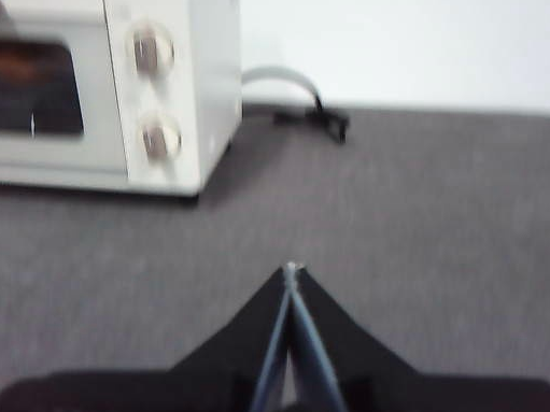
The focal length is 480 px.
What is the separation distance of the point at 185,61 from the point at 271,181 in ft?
0.587

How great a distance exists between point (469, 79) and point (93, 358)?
0.687m

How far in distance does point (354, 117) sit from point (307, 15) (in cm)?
17.5

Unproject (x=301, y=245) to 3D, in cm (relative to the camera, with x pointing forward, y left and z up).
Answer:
(41.7, -2.3, -3.4)

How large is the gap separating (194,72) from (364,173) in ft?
0.784

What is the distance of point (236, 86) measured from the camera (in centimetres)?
55.9

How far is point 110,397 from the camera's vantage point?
0.056 meters

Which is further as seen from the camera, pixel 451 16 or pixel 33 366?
pixel 451 16

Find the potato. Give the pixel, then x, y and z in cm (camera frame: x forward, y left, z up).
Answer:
(16,61), at (40.2, 21.0, 11.8)

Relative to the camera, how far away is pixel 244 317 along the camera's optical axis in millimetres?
99

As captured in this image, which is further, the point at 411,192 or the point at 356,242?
the point at 411,192

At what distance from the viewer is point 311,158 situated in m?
0.582

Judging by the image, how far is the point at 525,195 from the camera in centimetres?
50.6

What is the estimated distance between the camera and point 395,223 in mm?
453

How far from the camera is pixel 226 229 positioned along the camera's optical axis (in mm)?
437

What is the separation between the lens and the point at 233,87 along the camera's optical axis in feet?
1.772

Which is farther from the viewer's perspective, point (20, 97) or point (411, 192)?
point (411, 192)

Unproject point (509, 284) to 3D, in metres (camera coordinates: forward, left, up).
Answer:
(0.373, -0.181, -0.061)
